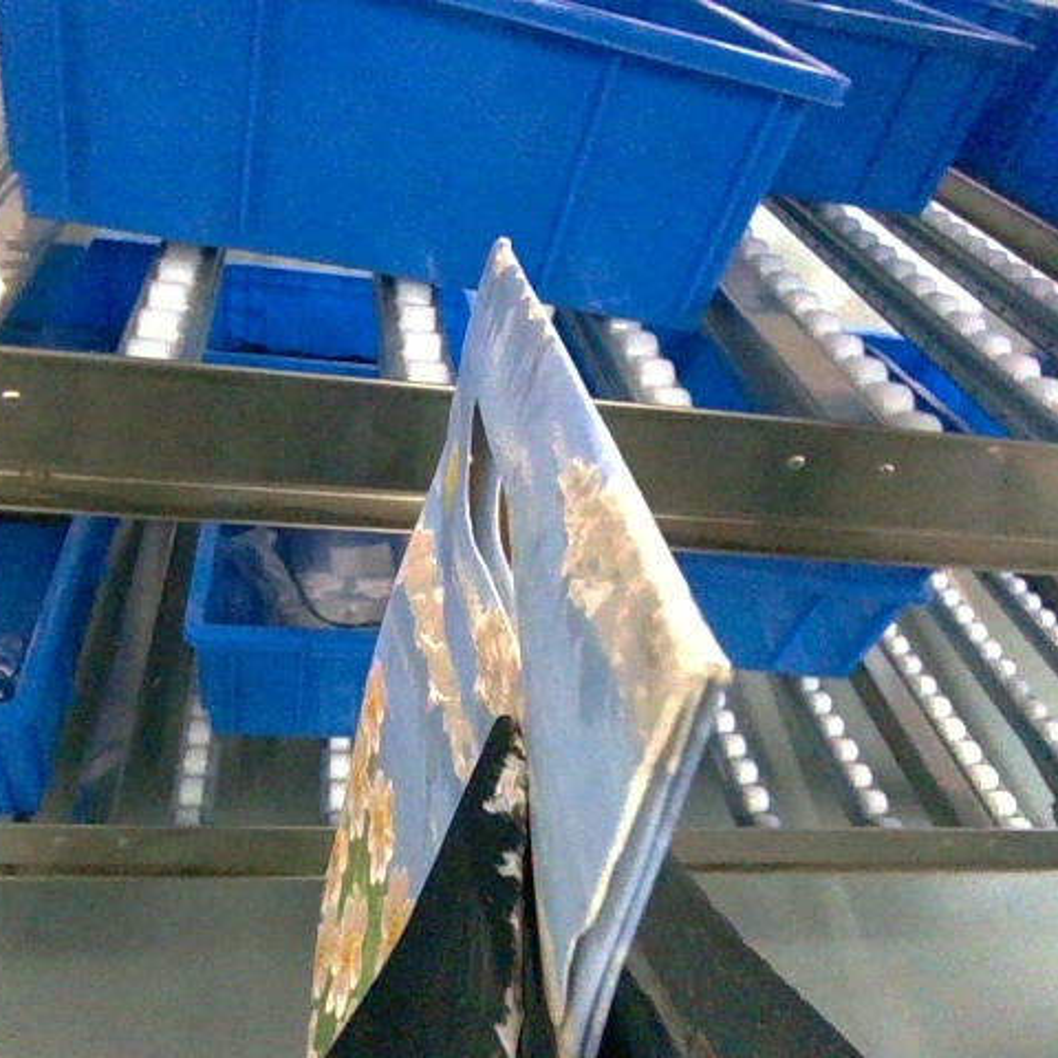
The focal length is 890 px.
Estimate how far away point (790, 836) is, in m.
0.933
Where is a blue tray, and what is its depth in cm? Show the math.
Position in the image: (364, 133)
Edges: (16, 163), (779, 163)
Apparent span = 779 − 16 = 763 px
Actual span ≈ 44.0 cm
Distance from the camera = focal length × actual span / apparent span = 890 × 44.0 / 763 = 51.3 cm
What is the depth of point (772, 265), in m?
0.720
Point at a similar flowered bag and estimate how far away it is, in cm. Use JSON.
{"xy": [510, 783], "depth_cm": 8.0}
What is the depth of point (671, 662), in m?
0.063
